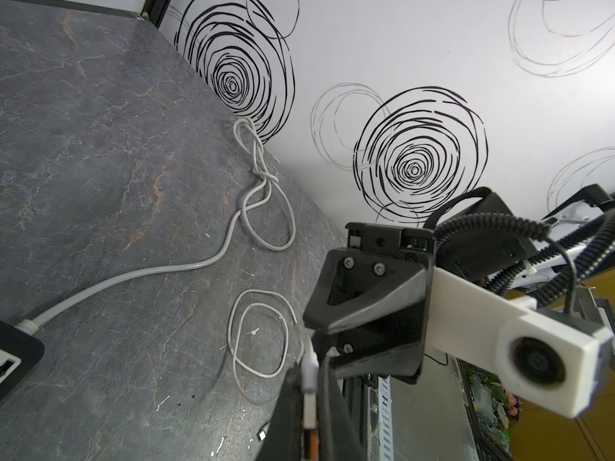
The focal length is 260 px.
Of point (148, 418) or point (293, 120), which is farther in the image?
point (293, 120)

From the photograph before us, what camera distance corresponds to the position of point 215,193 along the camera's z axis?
0.445 meters

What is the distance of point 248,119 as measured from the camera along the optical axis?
0.537 meters

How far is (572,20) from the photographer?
0.472 meters

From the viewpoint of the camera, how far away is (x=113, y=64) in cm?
42.7

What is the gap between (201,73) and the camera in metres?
0.659

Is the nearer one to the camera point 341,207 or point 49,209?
point 49,209

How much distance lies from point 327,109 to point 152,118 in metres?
0.386

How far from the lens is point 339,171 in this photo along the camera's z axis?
70.6 centimetres

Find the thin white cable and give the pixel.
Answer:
[261,331]

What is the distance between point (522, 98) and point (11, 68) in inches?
33.14

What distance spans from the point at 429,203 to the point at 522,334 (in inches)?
24.94

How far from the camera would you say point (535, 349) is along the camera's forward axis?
12.2 cm

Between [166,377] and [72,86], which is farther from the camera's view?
[72,86]

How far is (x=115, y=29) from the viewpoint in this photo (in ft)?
1.557

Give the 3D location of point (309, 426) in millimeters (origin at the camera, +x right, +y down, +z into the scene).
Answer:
(1, 51, 71)

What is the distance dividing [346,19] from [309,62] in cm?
11.0

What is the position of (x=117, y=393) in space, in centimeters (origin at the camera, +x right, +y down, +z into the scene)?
(-17.0, 13.6, 22.9)
